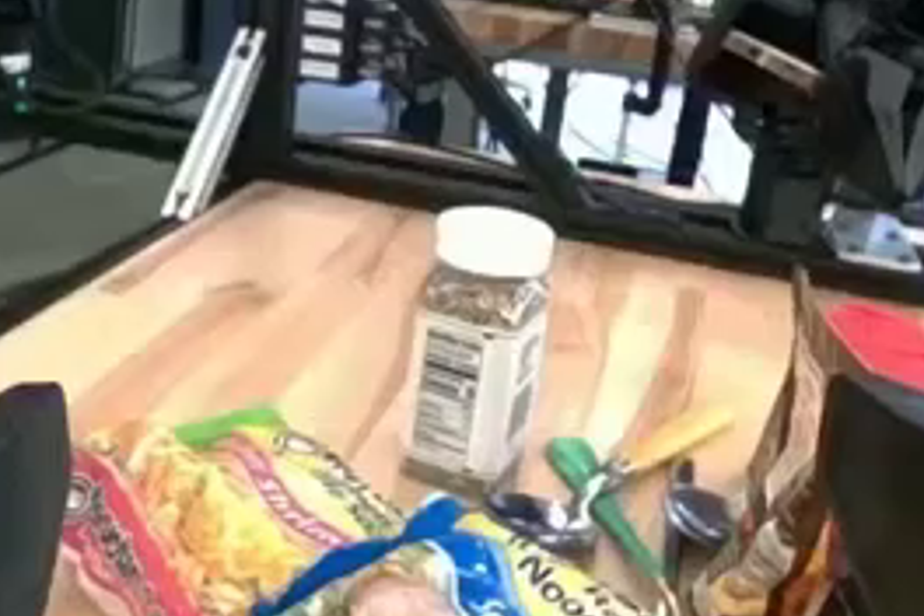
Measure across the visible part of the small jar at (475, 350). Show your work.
Real span ≈ 4.8 cm
Opposite edges: (418, 344), (540, 358)
Span in the image = sqrt((540 - 418)^2 + (358 - 344)^2) = 123 px
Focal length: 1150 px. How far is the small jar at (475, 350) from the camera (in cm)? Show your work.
Distance = focal length * real span / span in the image = 1150 * 4.8 / 123 = 44.9 cm
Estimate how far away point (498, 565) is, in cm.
30.8
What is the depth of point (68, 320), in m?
0.568
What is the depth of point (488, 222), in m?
0.438
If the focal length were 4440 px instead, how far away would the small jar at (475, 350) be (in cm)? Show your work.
Distance = focal length * real span / span in the image = 4440 * 4.8 / 123 = 173.3 cm
